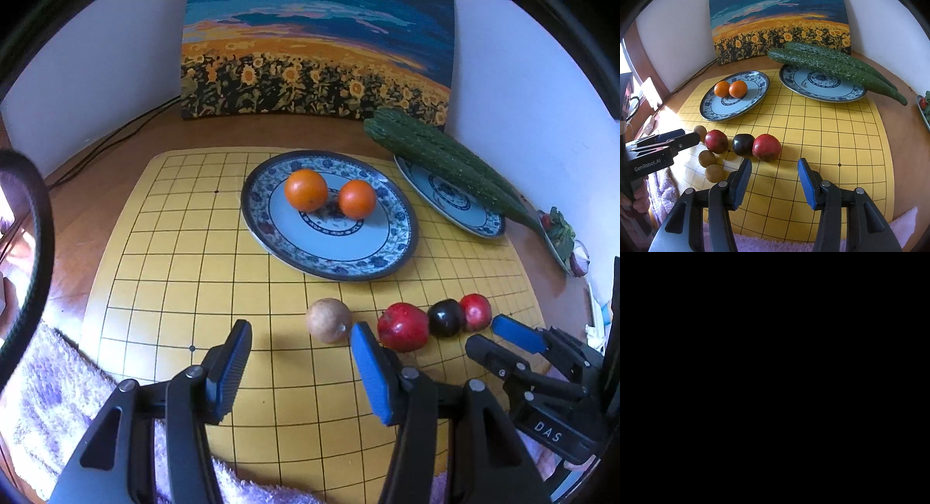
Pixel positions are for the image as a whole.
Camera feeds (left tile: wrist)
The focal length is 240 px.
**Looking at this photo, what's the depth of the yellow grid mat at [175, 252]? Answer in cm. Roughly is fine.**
Around 16 cm

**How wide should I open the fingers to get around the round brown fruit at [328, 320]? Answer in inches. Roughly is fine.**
Around 1 in

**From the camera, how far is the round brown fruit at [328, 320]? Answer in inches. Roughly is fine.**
Around 5 in

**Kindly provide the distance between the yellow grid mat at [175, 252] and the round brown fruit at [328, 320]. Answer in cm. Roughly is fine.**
Around 12 cm

